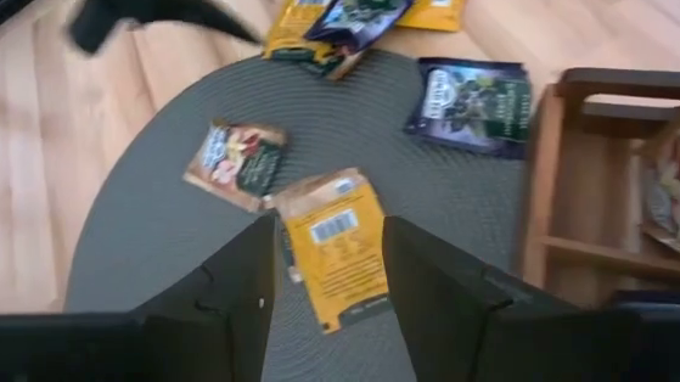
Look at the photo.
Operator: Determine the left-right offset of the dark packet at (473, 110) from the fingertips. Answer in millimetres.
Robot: Right 102 mm
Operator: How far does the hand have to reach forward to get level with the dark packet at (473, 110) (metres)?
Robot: About 0.149 m
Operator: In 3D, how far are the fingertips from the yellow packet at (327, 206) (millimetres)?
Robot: About 152 mm
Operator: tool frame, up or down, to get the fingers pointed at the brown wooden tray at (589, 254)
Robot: Down
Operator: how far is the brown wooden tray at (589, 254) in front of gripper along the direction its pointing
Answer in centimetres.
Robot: About 5.6 cm
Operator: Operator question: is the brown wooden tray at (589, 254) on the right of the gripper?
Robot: Yep
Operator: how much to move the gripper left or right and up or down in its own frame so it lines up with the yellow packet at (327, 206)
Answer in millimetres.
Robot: Right 10 mm and down 61 mm
